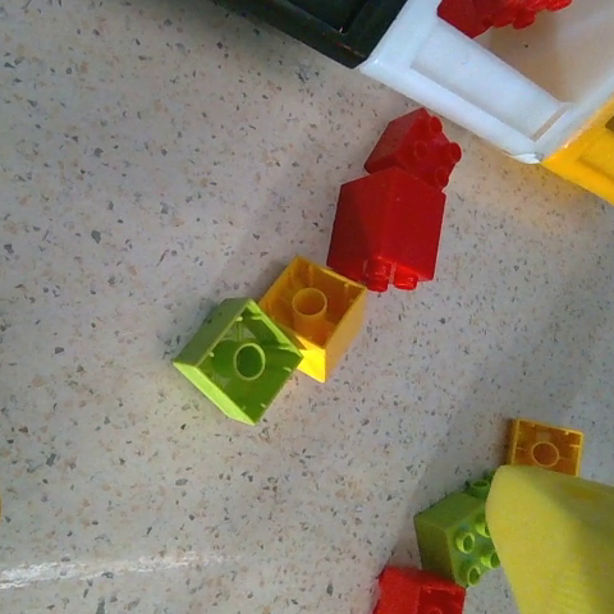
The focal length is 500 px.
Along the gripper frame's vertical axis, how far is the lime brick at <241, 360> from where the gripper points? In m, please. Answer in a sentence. Move the gripper 0.024m down.
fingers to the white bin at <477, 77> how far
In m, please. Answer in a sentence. Distance is 0.201m.
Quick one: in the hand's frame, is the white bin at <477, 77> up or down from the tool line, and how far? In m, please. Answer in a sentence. Move the gripper 0.064m up.
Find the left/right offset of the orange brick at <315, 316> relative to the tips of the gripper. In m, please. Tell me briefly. About 0.027m right.
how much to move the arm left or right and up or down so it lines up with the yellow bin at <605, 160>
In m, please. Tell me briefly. Roughly 0.189m right and 0.024m up.
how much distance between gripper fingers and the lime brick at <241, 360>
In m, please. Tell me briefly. 0.085m in a straight line.
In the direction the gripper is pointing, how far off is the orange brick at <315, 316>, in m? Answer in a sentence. It's 0.095m.
